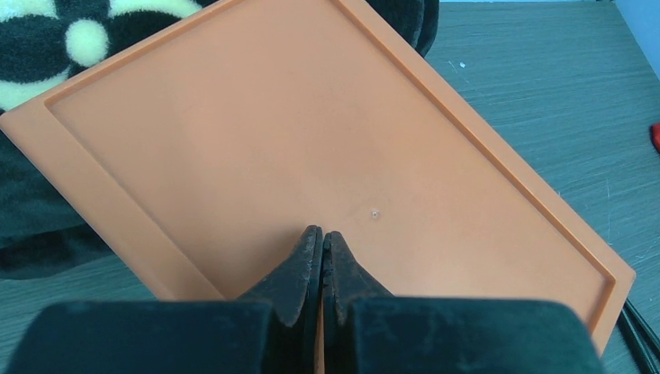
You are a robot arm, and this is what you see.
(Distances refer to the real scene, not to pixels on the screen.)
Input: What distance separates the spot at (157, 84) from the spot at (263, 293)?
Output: about 113 mm
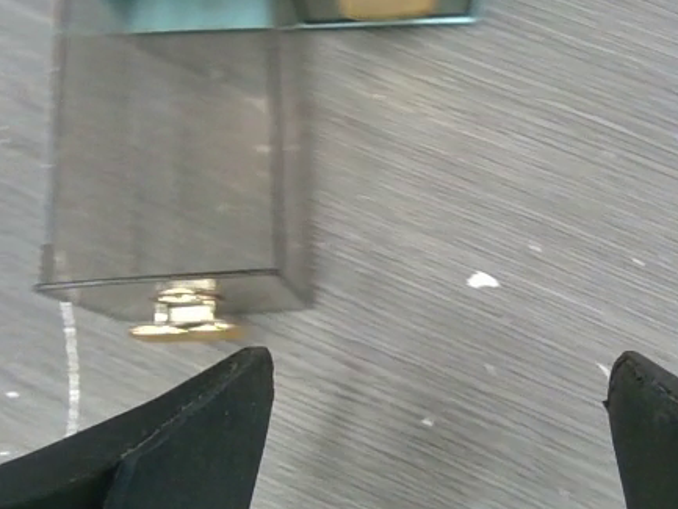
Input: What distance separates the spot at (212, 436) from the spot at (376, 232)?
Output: about 185 mm
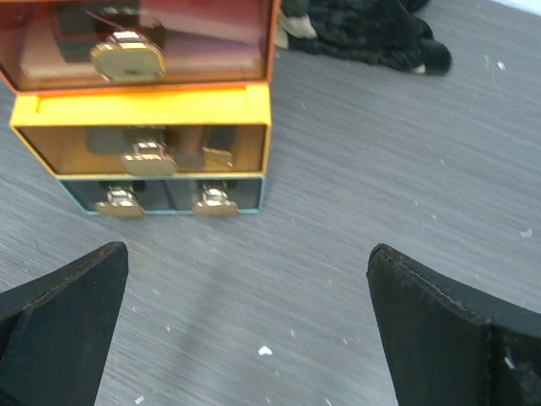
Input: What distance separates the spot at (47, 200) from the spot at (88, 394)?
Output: about 320 mm
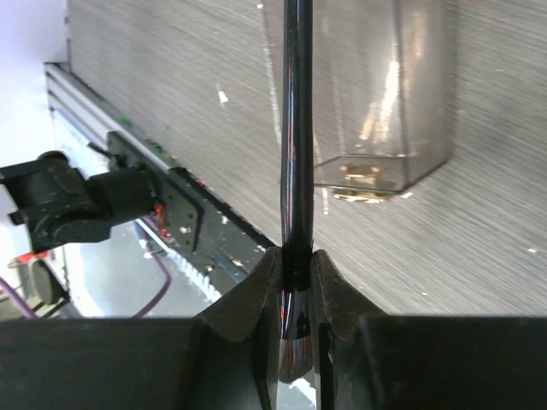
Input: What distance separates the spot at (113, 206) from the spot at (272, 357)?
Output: about 368 mm
